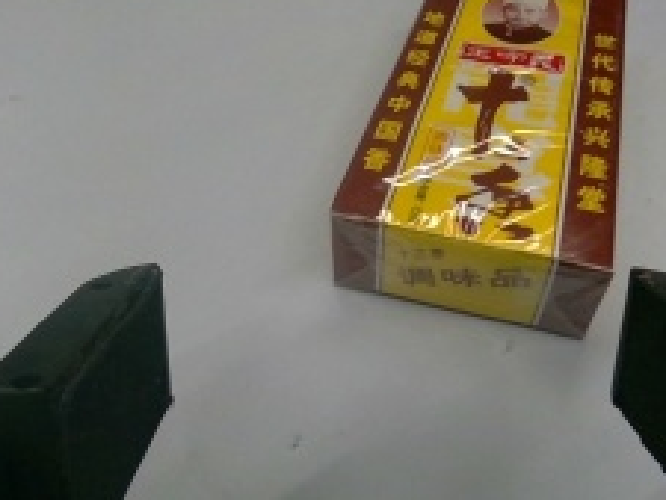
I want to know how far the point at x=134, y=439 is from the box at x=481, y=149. Just about 0.101 m.
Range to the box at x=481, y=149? Its depth is about 0.148 m.
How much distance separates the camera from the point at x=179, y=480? It's 0.124 m away.
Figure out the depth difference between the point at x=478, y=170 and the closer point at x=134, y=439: By about 0.061 m.
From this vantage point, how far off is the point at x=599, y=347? 0.141 m, roughly.
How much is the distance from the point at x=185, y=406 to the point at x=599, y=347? Somewhere around 0.091 m.
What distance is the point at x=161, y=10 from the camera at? The depth is 0.243 m.
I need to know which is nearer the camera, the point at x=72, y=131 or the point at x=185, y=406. The point at x=185, y=406 is closer.
